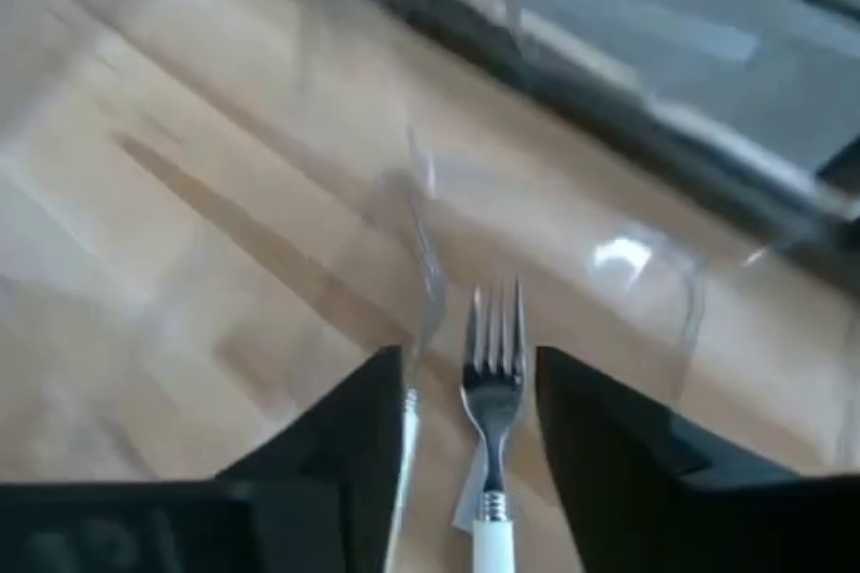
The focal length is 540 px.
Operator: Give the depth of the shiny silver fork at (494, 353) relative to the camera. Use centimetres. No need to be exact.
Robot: The shiny silver fork at (494, 353) is at a depth of 21 cm.
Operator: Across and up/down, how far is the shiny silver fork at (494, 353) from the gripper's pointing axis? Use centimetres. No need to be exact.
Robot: The alignment correction needed for the shiny silver fork at (494, 353) in the gripper's frame is 2 cm right and 5 cm down.
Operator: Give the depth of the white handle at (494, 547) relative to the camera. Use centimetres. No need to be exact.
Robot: The white handle at (494, 547) is at a depth of 19 cm.
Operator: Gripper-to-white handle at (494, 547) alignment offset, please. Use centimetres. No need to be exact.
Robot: Aligning the claw with the white handle at (494, 547) in the gripper frame takes 1 cm right and 10 cm down.
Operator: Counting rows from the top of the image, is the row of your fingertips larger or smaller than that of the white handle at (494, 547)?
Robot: The row number is smaller for the fingertips.
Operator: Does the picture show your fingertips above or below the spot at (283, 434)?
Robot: The fingertips appear above the spot at (283, 434) in the picture.
